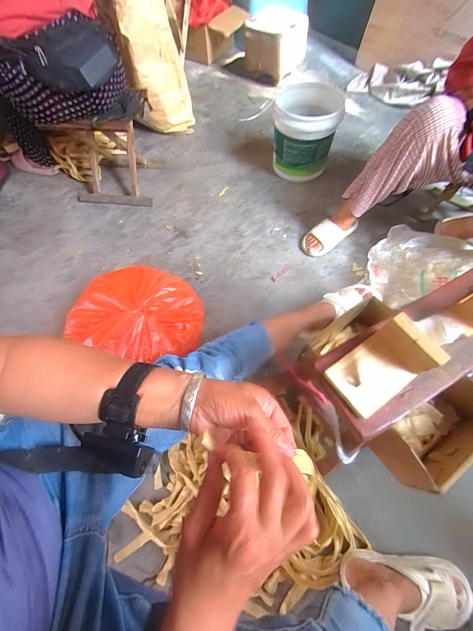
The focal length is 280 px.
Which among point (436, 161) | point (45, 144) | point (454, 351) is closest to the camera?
point (454, 351)

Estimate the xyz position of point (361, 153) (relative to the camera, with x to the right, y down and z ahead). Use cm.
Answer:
(60.7, -78.6, 134.2)

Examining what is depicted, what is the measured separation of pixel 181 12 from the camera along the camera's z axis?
1.467 meters

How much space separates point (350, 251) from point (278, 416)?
36.15 inches

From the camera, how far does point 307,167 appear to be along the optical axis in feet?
3.924

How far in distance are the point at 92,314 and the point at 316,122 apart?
1.047 metres

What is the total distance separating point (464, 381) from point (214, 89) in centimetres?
196.9

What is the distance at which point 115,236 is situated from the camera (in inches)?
44.46

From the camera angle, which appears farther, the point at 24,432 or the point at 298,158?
the point at 298,158

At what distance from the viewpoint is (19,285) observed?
1.033 meters

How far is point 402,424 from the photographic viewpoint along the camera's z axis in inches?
23.15

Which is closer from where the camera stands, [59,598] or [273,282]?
[59,598]

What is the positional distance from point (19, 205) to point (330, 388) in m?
1.519

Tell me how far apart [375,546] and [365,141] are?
1.600 m

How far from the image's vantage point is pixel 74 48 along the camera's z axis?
2.532 ft

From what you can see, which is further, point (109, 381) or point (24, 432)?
point (24, 432)

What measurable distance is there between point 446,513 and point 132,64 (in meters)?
1.880

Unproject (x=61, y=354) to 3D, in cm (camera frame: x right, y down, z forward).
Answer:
(-18.0, 4.0, 28.5)

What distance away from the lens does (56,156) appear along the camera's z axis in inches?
49.49

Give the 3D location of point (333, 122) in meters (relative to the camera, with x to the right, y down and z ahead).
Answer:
(0.364, -0.724, 1.035)

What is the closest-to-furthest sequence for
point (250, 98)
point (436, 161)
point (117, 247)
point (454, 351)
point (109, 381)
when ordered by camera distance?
point (109, 381) < point (454, 351) < point (436, 161) < point (117, 247) < point (250, 98)

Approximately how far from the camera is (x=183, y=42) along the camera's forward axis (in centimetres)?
150.6

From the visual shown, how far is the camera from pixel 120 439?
0.281 m
